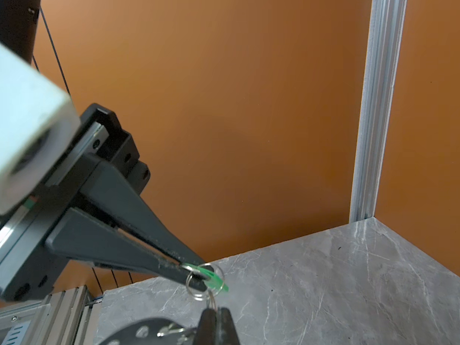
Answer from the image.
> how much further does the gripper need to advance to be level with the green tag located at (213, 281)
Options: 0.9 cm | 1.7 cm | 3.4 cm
3.4 cm
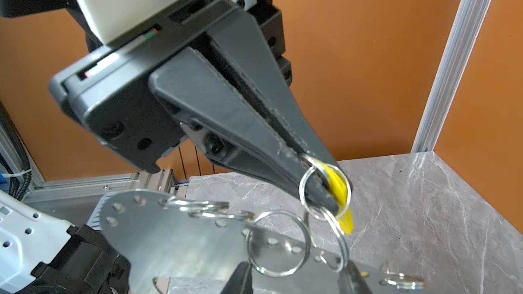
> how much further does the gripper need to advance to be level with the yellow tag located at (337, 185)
0.9 cm
